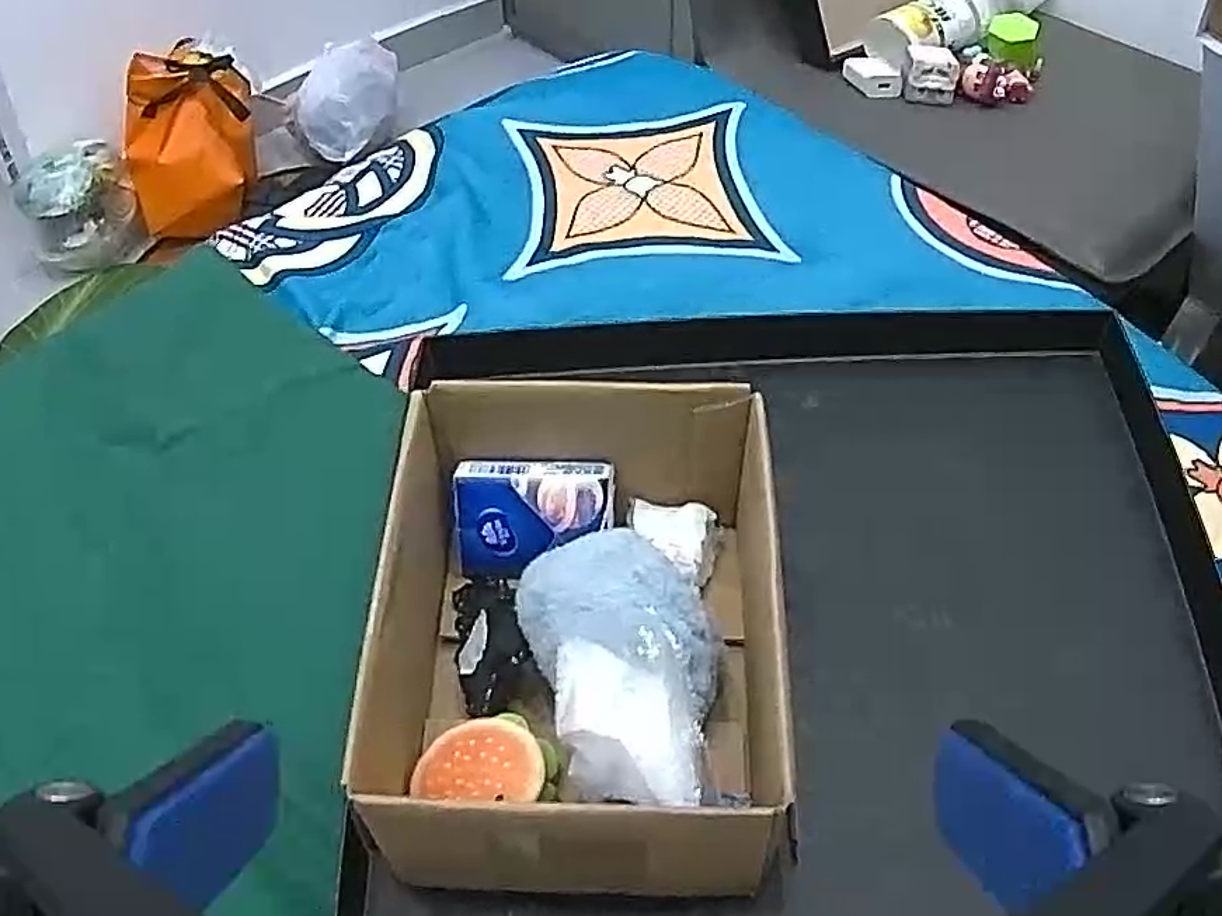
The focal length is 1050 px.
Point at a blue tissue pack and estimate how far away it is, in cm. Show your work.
Location: (519, 511)
Edges: (453, 517), (613, 517)
Size in pixels = 613 − 453 = 160 px
Physical size ≈ 7.3 cm
Depth = focal length × physical size ÷ size in pixels = 1050 × 7.3 ÷ 160 = 47.9 cm
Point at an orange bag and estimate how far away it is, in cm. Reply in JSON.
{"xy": [191, 138], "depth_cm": 133.8}
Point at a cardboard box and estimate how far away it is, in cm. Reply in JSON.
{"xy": [675, 441], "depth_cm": 47.1}
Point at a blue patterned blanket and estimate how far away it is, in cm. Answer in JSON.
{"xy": [612, 188], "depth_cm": 71.6}
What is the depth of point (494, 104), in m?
0.792
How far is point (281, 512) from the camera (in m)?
0.551
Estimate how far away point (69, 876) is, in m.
0.074
